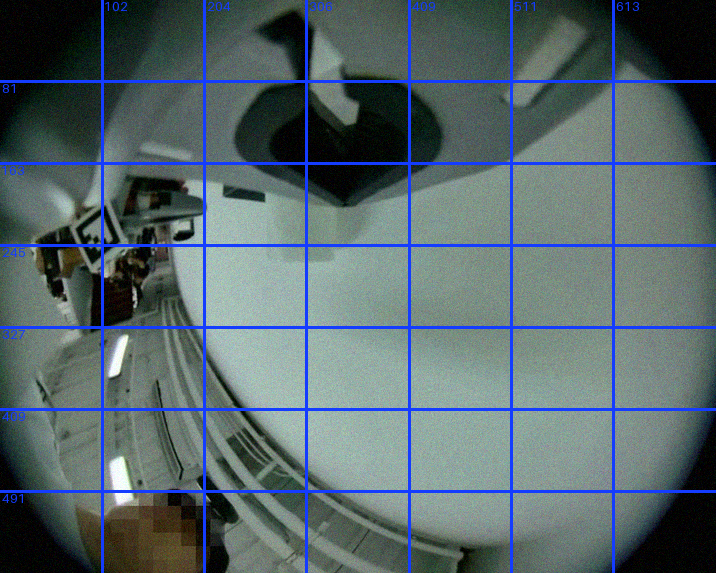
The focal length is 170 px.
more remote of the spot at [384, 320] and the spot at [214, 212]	the spot at [214, 212]
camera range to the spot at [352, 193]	4 inches
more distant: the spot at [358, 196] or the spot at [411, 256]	the spot at [411, 256]
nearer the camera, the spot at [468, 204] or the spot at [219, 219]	the spot at [468, 204]
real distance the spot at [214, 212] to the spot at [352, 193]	32 inches
